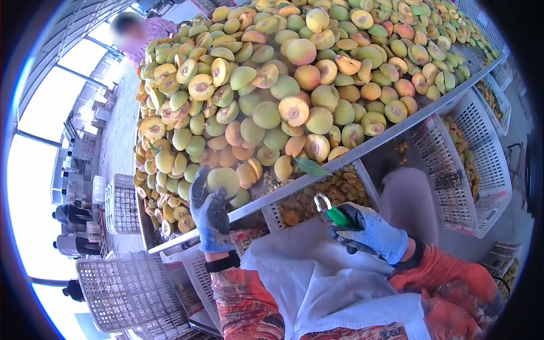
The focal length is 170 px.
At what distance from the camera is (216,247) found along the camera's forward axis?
28.2 cm

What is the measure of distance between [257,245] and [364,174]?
0.40 meters

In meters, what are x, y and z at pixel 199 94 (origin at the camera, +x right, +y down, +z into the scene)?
(-0.173, -0.185, 0.346)

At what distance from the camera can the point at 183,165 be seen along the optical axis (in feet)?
1.42

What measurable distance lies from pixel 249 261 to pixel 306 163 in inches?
12.56

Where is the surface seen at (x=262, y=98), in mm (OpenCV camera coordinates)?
(-27, -177, 382)

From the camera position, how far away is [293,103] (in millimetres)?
319

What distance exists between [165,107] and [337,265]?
2.068 ft

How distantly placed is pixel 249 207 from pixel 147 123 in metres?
0.38

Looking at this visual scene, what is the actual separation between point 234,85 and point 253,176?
22.2cm

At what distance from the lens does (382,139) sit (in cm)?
31.8

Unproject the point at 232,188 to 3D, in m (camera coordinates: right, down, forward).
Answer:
(-0.078, 0.025, 0.321)

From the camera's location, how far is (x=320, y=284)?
1.208ft

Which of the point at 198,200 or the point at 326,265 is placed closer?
the point at 198,200

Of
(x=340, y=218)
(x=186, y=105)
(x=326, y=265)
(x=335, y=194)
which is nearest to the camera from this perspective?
(x=340, y=218)

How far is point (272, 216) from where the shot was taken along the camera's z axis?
23.55 inches

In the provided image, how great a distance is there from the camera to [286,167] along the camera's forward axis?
1.295 feet

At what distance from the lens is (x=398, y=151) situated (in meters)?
0.68

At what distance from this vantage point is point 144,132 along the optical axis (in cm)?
39.2

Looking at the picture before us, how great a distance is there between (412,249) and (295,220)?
434mm

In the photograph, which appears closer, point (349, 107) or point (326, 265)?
point (349, 107)

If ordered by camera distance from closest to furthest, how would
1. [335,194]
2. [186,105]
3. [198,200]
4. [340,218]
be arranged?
[340,218]
[198,200]
[186,105]
[335,194]
